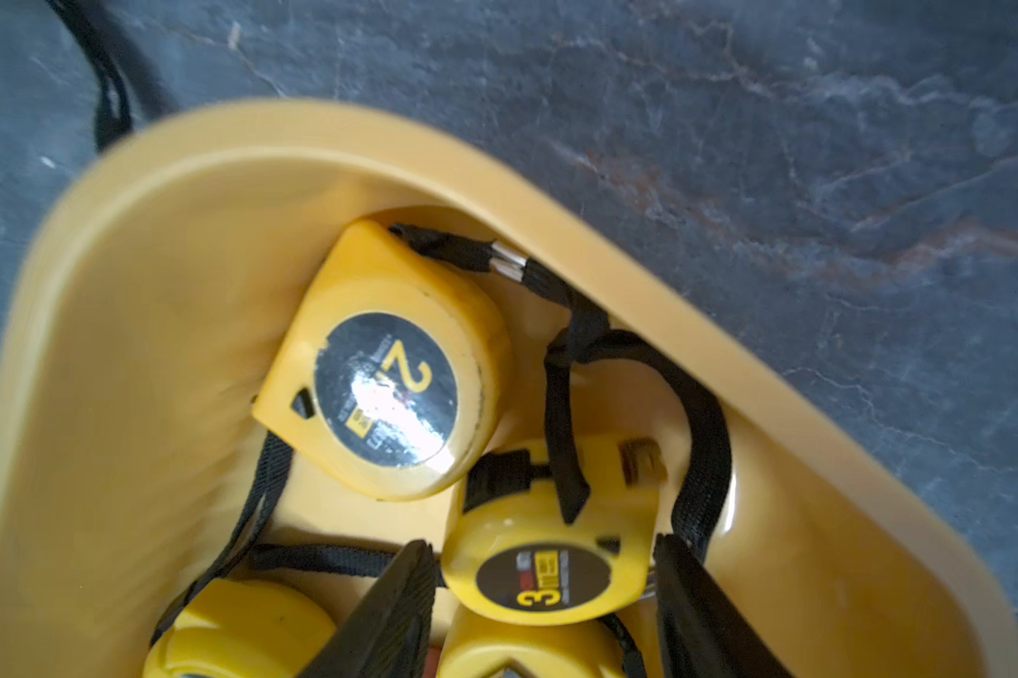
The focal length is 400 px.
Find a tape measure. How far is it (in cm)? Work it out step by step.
Pixel: (389, 376)
Edges: (333, 476), (454, 270)
Apparent size = sqrt((454 - 333)**2 + (476 - 270)**2) = 239 px
Real size ~ 5.5 cm
Depth = focal length * real size / apparent size = 400 * 5.5 / 239 = 9.2 cm
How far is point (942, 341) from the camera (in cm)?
11.1
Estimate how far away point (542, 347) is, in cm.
11.5
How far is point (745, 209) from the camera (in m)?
0.105
